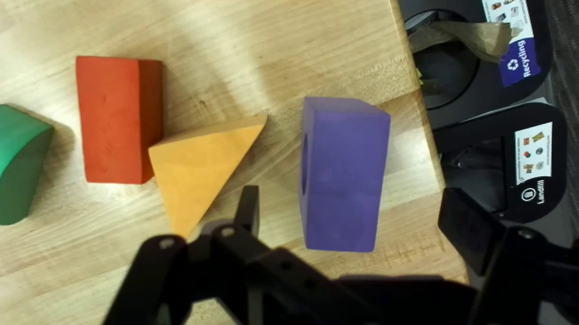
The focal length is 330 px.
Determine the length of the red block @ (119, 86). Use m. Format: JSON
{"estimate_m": 0.075}
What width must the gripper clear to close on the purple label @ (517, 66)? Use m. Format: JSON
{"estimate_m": 0.071}
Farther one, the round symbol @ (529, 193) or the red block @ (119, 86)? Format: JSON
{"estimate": "round symbol"}
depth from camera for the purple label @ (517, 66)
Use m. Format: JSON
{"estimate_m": 0.679}
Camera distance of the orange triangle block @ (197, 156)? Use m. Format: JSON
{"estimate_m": 0.207}
